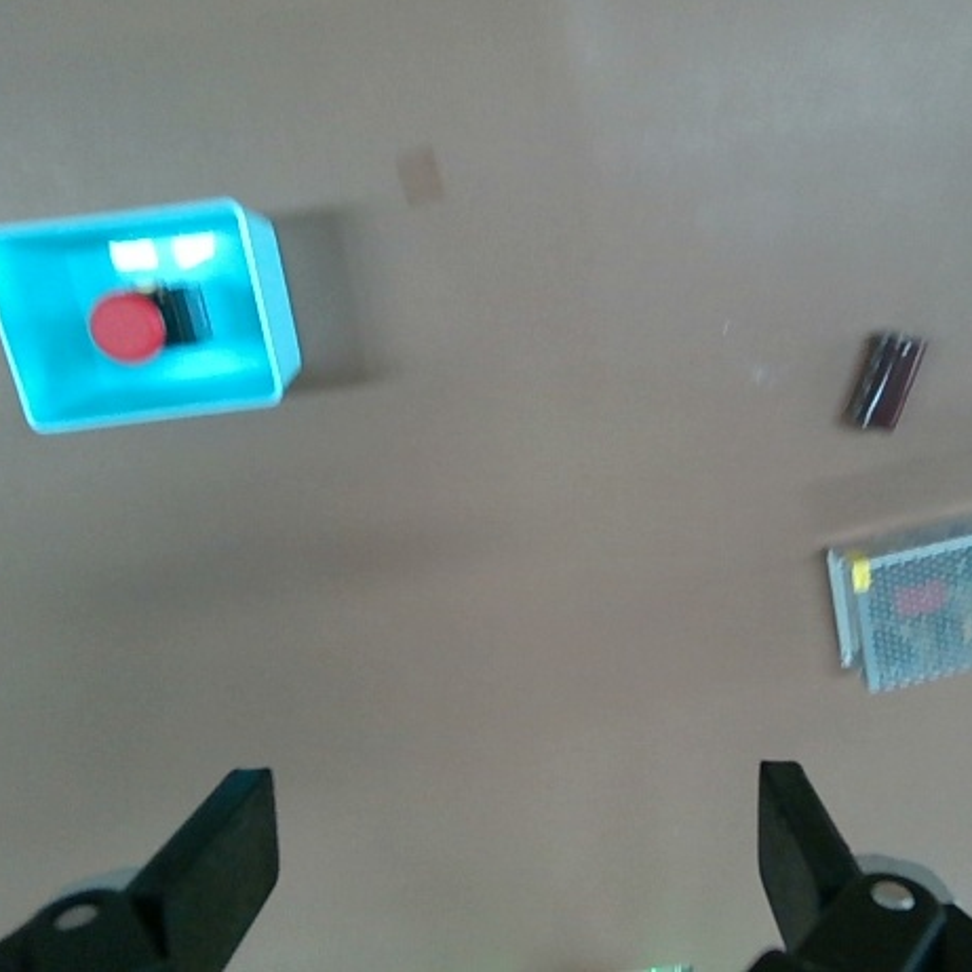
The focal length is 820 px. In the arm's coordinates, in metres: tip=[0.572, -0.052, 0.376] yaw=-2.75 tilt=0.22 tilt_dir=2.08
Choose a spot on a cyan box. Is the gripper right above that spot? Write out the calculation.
Cyan box: at (22, 363)
Where the gripper would land: (540, 391)
Offset right in the picture ~ -0.285 m
Offset up in the picture ~ 0.039 m
Picture right, in the arm's axes = (cos(yaw), sin(yaw)) = (cos(-2.75), sin(-2.75)) = (-0.924, -0.382)
Picture up, in the arm's axes = (-sin(yaw), cos(yaw)) = (0.382, -0.924)
Move = offset right * picture right + offset up * picture up = -0.285 * (-0.924, -0.382) + 0.039 * (0.382, -0.924) = (0.278, 0.073) m
Target = tip + move = (0.572, -0.052) + (0.278, 0.073) = (0.850, 0.021) m
Distance to move = sqrt(0.278**2 + 0.073**2) = 0.287 m
Lined up (within 0.02 m)? 0.287 >= 0.02, so no
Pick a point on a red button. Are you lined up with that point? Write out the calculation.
Red button: at (129, 329)
Where the gripper would land: (540, 391)
Offset right in the picture ~ -0.218 m
Offset up in the picture ~ 0.056 m
Picture right, in the arm's axes = (cos(yaw), sin(yaw)) = (cos(-2.75), sin(-2.75)) = (-0.924, -0.382)
Picture up, in the arm's axes = (-sin(yaw), cos(yaw)) = (0.382, -0.924)
Move = offset right * picture right + offset up * picture up = -0.218 * (-0.924, -0.382) + 0.056 * (0.382, -0.924) = (0.223, 0.032) m
Target = tip + move = (0.572, -0.052) + (0.223, 0.032) = (0.795, -0.020) m
Distance to move = sqrt(0.223**2 + 0.032**2) = 0.225 m
Lined up (within 0.02 m)? 0.225 >= 0.02, so no
